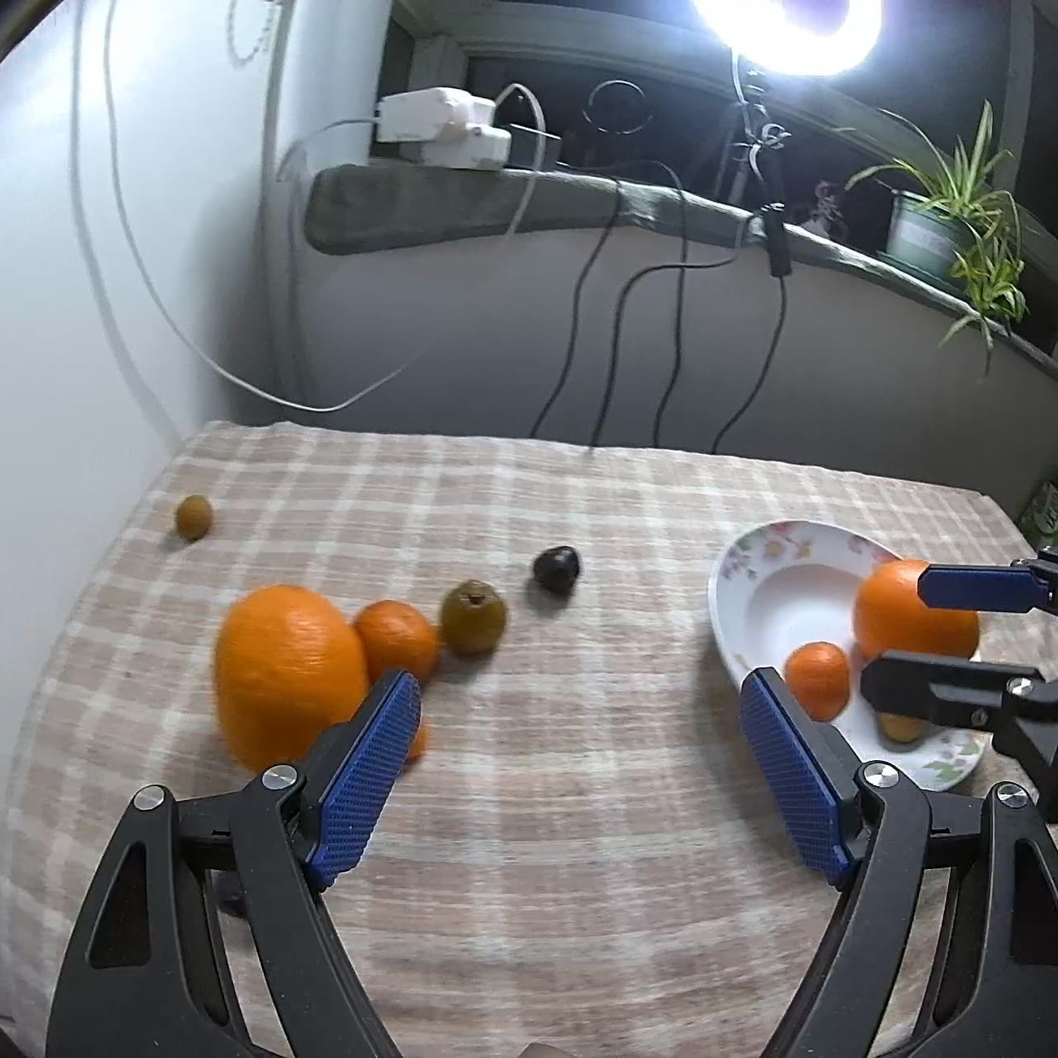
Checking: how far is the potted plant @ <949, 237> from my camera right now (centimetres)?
About 39.9 centimetres
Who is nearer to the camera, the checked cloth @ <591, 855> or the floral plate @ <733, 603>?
The checked cloth
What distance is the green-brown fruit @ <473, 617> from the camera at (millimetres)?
About 212 millimetres
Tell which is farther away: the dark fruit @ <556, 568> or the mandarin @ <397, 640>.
The dark fruit
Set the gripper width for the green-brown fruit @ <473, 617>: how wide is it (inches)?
About 1.2 inches
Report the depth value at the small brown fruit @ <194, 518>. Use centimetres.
About 23.2 centimetres
